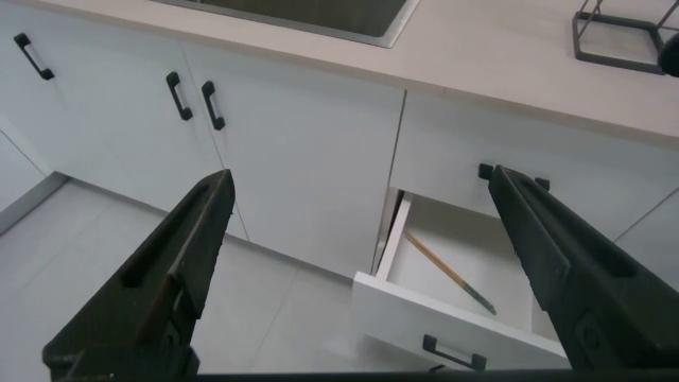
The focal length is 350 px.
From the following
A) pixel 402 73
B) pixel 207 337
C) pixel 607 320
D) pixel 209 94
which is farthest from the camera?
pixel 207 337

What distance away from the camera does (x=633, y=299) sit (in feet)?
0.236

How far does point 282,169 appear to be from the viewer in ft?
2.319

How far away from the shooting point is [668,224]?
0.486 meters

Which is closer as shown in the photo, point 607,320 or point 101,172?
point 607,320

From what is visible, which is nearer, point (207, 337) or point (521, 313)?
point (521, 313)

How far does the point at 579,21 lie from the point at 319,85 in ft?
1.372

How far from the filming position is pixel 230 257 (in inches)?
42.72

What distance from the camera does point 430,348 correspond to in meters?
0.557

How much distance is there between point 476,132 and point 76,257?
3.927 feet

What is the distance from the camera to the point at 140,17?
55.2 centimetres

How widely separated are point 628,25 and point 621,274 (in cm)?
65.0

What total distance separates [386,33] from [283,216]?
1.562ft

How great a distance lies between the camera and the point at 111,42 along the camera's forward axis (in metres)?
0.622

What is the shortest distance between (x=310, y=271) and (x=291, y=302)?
0.360 ft

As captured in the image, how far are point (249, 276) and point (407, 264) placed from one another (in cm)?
53.1

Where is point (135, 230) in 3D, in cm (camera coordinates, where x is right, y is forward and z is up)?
(-64.8, 113.8, -11.6)

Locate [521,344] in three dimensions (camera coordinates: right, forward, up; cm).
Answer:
(26.0, 47.8, -20.7)

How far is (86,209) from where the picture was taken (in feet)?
3.886

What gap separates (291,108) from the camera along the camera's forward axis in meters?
0.580

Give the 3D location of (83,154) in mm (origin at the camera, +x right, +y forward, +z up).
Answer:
(-709, 986, 116)

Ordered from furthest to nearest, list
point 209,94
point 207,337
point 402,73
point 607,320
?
point 207,337 > point 209,94 > point 402,73 > point 607,320

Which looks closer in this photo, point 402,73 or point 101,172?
point 402,73
